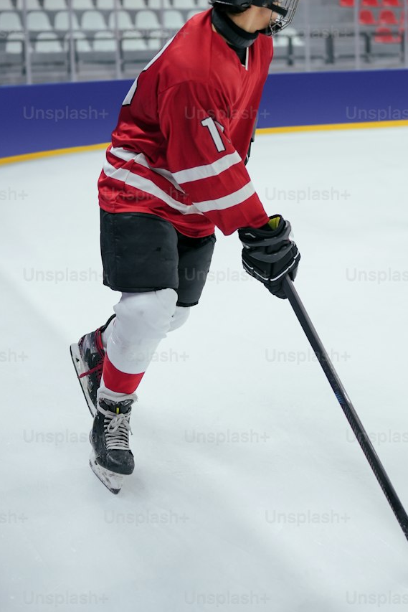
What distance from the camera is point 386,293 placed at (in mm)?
3779

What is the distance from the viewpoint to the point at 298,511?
2.09 m

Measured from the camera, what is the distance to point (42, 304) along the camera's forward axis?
12.3 feet

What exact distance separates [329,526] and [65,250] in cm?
287

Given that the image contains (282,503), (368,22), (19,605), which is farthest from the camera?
(368,22)

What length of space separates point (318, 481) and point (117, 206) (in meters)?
0.80

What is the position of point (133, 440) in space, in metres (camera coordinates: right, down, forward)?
(-0.18, 0.35, 2.49)

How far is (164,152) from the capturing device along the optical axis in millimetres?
2054

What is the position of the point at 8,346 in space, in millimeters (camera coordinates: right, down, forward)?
(-668, 137, 3255)

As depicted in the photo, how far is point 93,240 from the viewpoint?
4828 millimetres

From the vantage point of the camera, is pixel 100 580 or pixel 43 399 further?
pixel 43 399

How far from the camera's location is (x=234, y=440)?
2462mm

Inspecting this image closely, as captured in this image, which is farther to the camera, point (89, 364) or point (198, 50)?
point (89, 364)

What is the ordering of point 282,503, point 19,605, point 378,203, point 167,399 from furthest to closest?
point 378,203 > point 167,399 > point 282,503 > point 19,605

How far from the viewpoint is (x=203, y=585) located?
1828 mm

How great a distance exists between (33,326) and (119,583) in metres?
1.74

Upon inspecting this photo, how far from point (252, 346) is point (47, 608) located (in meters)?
1.51

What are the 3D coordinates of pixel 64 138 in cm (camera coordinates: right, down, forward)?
(-128, -154, 846)

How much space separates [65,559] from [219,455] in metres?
0.55

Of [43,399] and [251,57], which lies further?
[43,399]

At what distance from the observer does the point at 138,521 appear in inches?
82.1

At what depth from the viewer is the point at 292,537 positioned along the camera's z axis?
6.52ft

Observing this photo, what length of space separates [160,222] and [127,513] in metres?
0.65
